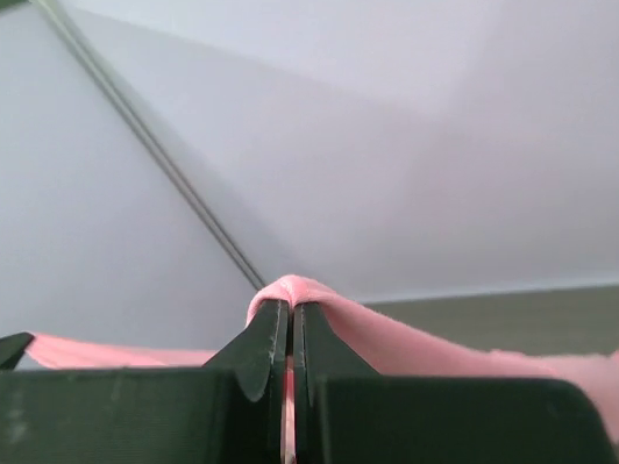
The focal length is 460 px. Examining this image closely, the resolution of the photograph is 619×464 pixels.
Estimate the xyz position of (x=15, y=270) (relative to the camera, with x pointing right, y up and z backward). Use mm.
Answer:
(-530, -69, -803)

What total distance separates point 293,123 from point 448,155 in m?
0.290

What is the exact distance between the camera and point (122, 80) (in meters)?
0.968

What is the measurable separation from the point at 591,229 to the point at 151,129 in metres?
0.902

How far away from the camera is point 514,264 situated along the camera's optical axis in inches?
34.37

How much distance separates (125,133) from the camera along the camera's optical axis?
3.300 ft

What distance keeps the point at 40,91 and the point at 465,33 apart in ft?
2.548

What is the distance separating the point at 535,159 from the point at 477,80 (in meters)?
0.159

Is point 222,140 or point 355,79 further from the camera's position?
point 222,140

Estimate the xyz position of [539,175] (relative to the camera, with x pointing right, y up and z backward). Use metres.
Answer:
(0.368, 0.091, -0.734)

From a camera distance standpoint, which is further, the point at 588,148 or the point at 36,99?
the point at 36,99

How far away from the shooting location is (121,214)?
97.6cm

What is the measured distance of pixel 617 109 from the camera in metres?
0.626

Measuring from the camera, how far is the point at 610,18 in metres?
0.563

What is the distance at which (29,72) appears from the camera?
86.3 cm

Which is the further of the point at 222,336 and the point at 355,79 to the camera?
the point at 222,336

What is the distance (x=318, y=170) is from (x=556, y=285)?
0.500m

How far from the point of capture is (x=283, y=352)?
91 mm

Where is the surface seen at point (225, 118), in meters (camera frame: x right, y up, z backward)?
(-0.171, 0.231, -0.925)

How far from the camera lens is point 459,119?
2.390 ft

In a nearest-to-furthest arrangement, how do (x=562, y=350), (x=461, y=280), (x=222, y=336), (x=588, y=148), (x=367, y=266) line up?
(x=588, y=148), (x=562, y=350), (x=461, y=280), (x=367, y=266), (x=222, y=336)

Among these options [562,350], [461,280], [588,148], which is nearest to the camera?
[588,148]

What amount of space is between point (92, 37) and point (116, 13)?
0.100 meters
